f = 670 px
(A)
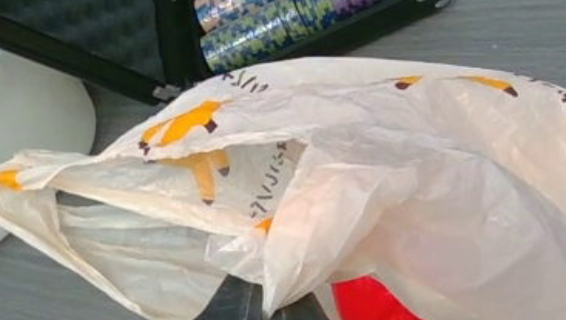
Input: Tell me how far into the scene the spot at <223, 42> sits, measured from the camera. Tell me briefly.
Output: 522 millimeters, roughly.
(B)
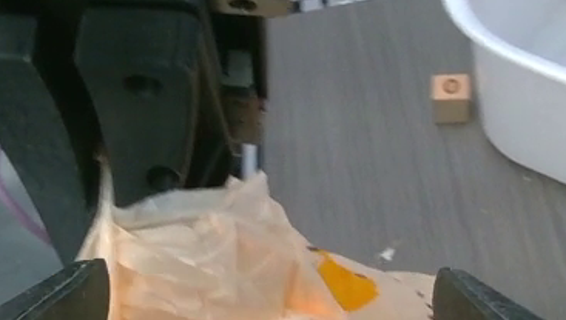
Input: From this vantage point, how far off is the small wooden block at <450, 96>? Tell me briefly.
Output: Roughly 565 millimeters.
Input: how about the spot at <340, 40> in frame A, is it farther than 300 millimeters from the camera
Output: Yes
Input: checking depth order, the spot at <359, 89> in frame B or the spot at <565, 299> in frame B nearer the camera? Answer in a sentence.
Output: It looks like the spot at <565, 299> in frame B is nearer.
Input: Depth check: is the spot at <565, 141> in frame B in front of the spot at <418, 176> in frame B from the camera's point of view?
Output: Yes
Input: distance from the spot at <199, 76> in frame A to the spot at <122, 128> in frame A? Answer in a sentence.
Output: It comes to 101 millimeters.
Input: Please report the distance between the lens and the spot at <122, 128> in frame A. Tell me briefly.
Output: Around 586 millimeters.
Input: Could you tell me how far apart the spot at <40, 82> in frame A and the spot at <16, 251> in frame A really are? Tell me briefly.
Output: Looks like 163 millimeters.
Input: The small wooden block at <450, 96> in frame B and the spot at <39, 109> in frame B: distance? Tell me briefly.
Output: Estimated: 467 millimeters.
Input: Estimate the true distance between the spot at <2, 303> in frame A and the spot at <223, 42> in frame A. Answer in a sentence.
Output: I'd say 290 millimeters.
